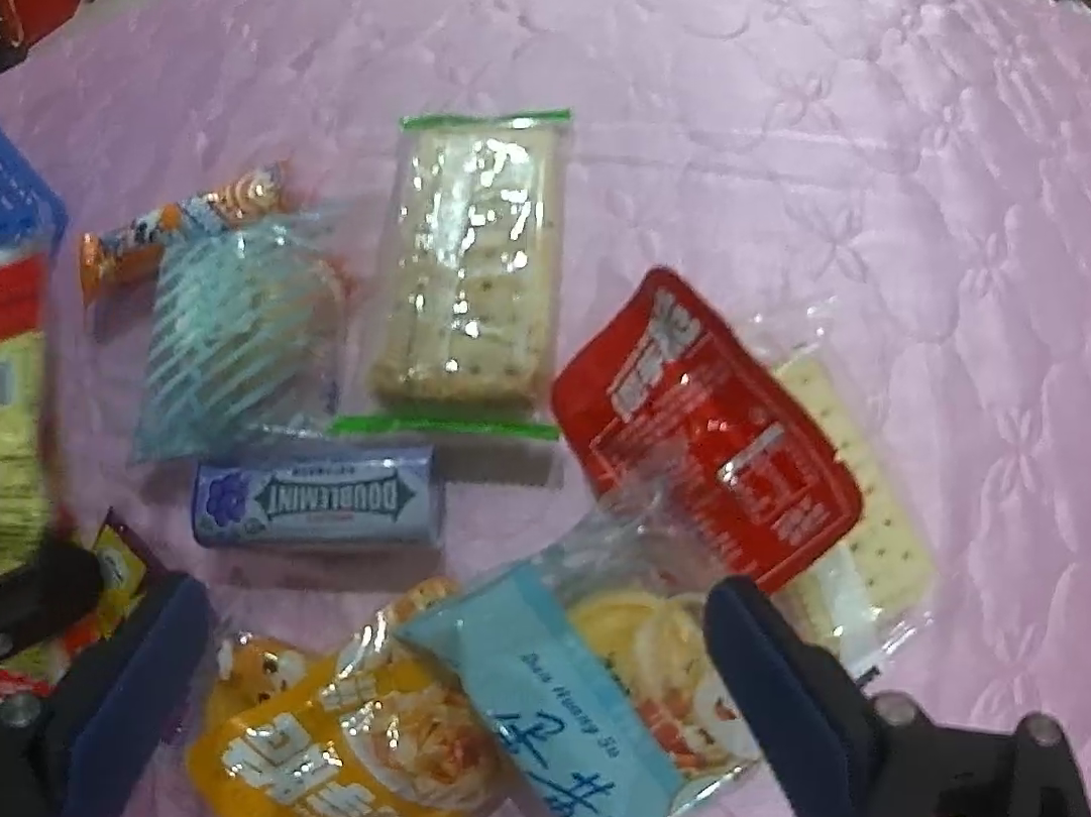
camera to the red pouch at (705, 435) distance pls 15.8 cm
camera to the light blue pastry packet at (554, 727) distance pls 12.7 cm
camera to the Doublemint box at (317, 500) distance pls 18.6 cm
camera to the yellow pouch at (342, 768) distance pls 13.8 cm
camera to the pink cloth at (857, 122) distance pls 21.6 cm
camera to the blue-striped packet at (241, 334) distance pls 19.3 cm
